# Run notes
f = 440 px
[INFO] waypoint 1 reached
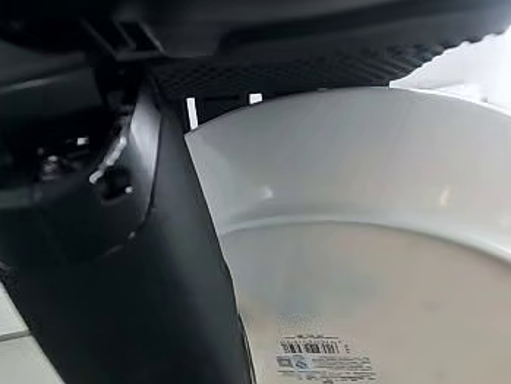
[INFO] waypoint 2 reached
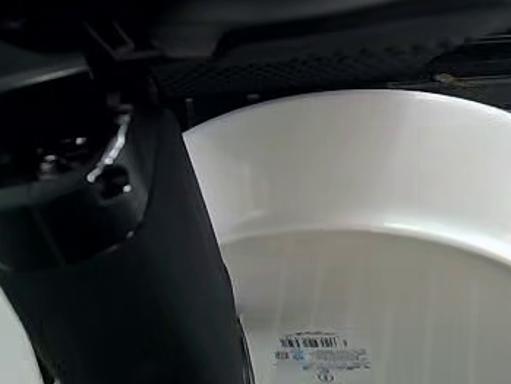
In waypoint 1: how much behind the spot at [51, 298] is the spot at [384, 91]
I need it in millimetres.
about 47 millimeters

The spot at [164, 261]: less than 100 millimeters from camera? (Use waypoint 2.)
yes

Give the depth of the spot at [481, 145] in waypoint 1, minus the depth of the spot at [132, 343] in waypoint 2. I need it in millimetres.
39 millimeters

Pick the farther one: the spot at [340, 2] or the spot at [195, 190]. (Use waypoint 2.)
the spot at [195, 190]

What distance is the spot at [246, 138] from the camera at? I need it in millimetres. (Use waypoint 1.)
about 111 millimeters

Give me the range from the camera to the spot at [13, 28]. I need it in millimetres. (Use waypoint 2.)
about 51 millimeters

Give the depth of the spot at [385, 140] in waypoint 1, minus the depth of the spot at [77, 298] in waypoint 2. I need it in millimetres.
45 millimeters

